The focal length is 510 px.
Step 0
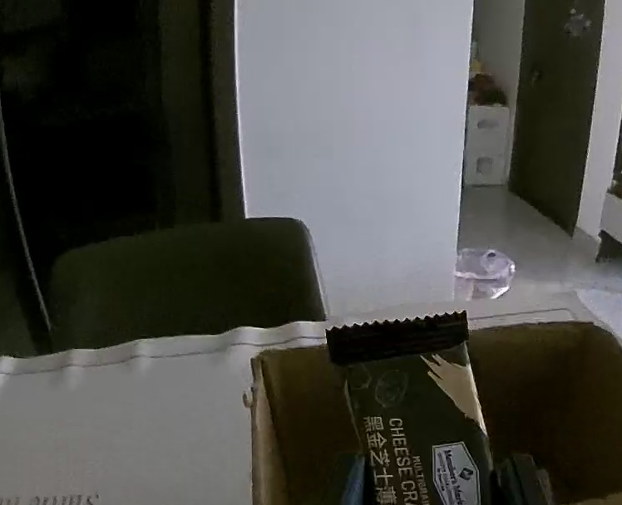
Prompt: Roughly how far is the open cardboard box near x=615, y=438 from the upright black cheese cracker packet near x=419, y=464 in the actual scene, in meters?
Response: roughly 0.26 m

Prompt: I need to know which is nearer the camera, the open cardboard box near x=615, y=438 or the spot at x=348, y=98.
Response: the open cardboard box near x=615, y=438

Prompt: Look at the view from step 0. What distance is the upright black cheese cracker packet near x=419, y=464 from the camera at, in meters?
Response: roughly 0.11 m

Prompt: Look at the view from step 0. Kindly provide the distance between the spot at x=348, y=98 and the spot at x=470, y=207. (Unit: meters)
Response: roughly 2.10 m

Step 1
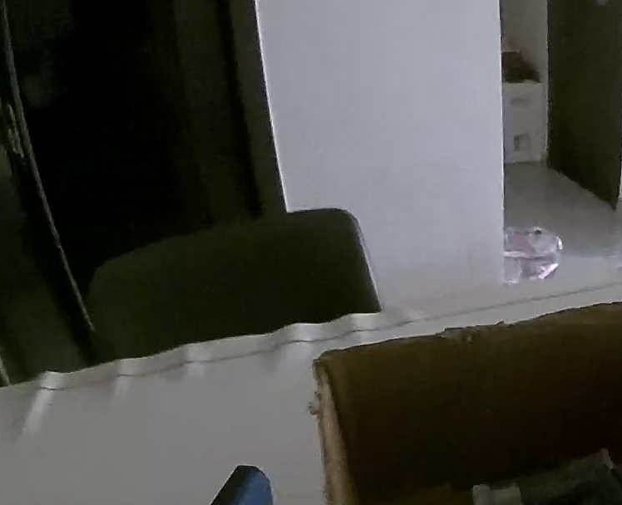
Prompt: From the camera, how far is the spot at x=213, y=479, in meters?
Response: roughly 0.41 m

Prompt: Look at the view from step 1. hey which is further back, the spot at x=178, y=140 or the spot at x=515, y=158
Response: the spot at x=515, y=158

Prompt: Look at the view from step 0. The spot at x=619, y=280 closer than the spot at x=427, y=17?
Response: nope

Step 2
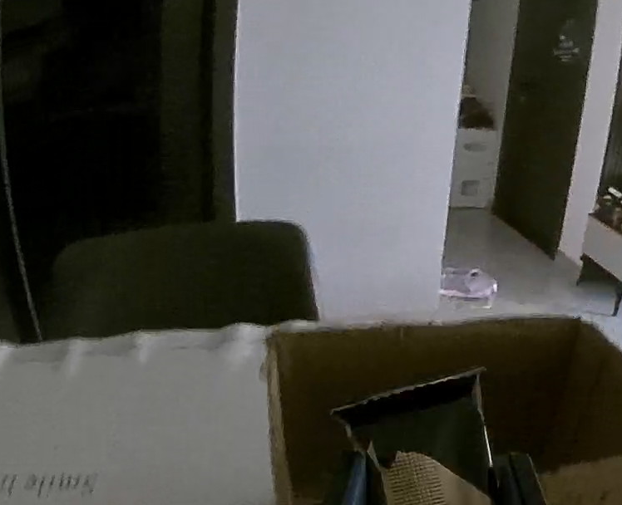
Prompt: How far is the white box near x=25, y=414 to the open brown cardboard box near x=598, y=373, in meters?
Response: roughly 0.57 m

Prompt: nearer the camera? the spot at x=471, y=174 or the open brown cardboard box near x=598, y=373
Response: the open brown cardboard box near x=598, y=373

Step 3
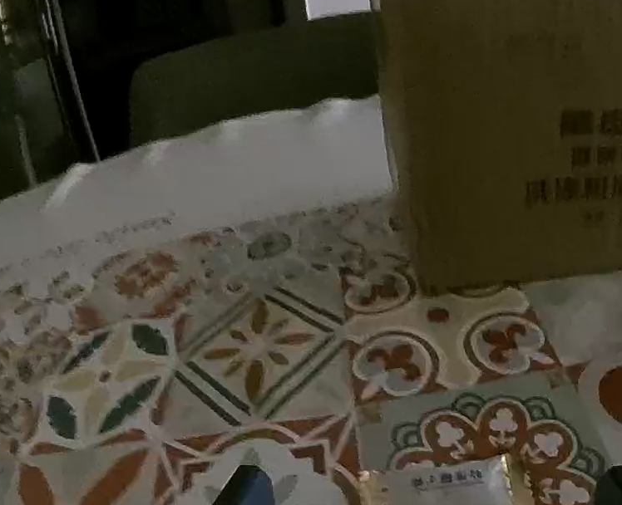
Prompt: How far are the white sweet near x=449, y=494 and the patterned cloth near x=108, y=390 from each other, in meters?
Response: roughly 0.19 m

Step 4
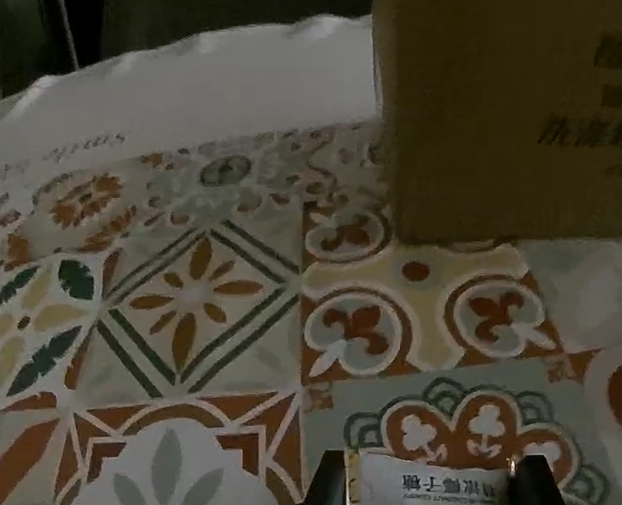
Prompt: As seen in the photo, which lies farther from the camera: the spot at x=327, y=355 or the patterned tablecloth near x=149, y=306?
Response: the patterned tablecloth near x=149, y=306

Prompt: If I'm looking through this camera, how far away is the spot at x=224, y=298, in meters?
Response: roughly 0.20 m

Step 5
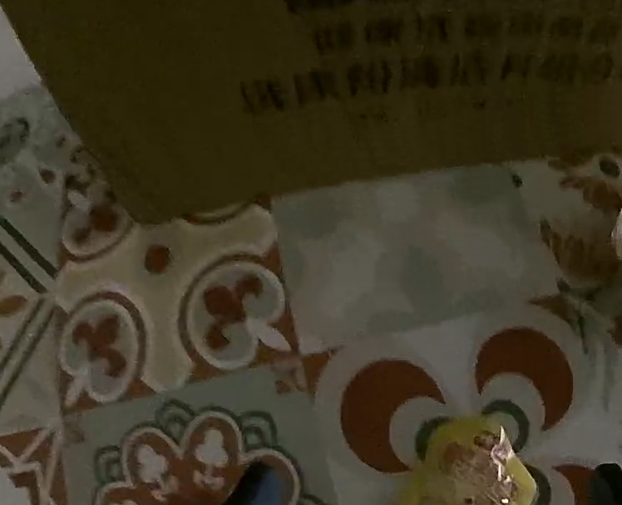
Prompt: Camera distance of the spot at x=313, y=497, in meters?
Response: roughly 0.14 m

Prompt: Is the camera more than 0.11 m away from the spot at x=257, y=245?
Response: yep

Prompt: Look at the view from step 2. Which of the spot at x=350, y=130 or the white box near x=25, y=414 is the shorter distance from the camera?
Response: the white box near x=25, y=414

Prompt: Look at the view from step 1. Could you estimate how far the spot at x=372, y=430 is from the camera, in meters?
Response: roughly 0.31 m

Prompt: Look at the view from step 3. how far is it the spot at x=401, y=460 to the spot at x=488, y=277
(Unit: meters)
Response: roughly 0.11 m

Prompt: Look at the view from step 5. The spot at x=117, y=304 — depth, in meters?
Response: roughly 0.18 m

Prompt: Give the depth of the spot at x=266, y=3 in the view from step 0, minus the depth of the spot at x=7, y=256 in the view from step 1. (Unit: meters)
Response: -0.32 m

